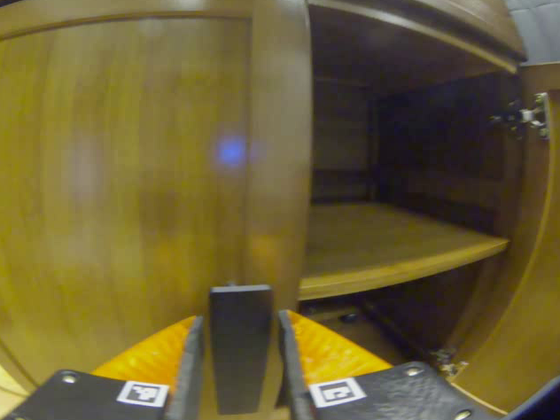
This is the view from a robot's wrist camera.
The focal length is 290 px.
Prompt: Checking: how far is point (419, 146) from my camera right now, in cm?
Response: I'd estimate 40.2 cm.

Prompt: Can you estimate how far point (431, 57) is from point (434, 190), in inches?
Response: Close to 8.8 in.

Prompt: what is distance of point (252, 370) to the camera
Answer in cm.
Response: It's about 14.7 cm away.

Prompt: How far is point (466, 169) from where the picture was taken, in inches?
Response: 12.2 in, roughly.

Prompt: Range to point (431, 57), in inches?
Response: It's about 8.5 in away.

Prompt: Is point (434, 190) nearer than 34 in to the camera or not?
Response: Yes.

